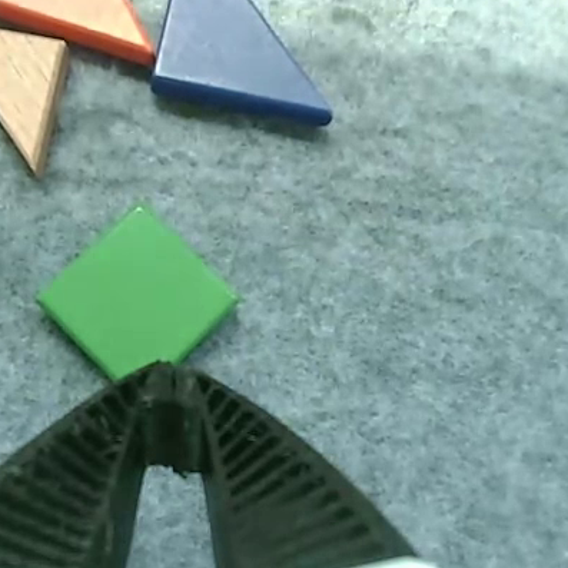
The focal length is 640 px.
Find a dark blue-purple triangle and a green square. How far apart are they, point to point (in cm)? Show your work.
Dark blue-purple triangle: pixel (223, 45), depth ~ 16.8 cm
Green square: pixel (138, 291), depth ~ 15.7 cm
Difference in the image plane ~ 6.7 cm
Depth difference = 16.8 - 15.7 = 1.1 cm
Straight-line distance = sqrt(difference in the image plane**2 + depth difference**2) = sqrt(6.7**2 + 1.1**2) = 6.8 cm
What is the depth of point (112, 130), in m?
0.173
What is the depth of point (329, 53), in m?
0.180
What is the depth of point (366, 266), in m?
0.172
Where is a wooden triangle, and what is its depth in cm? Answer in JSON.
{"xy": [17, 75], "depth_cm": 16.4}
